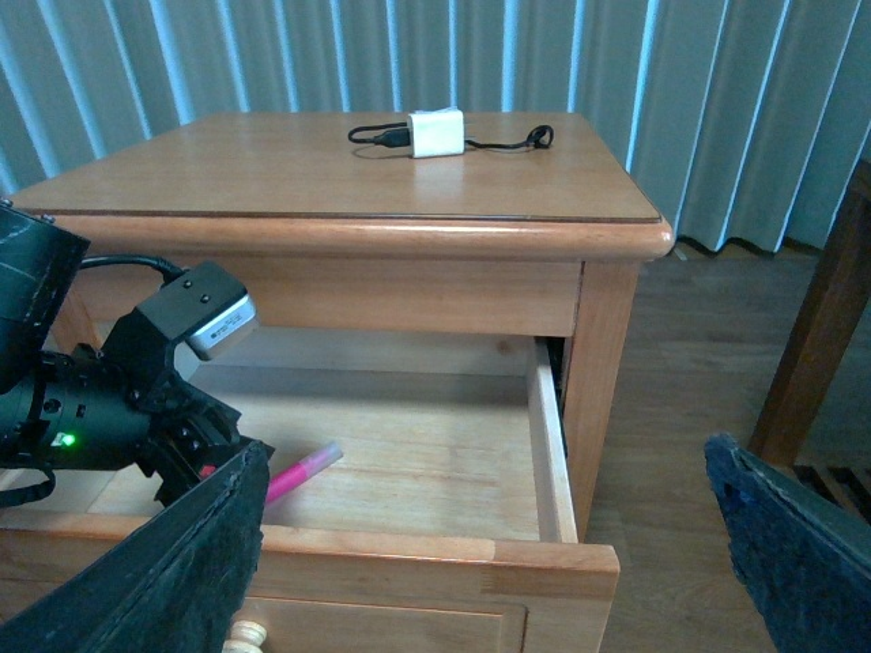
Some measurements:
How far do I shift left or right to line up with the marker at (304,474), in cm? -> left 11.3 cm
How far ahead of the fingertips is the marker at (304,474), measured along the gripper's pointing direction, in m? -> 0.236 m
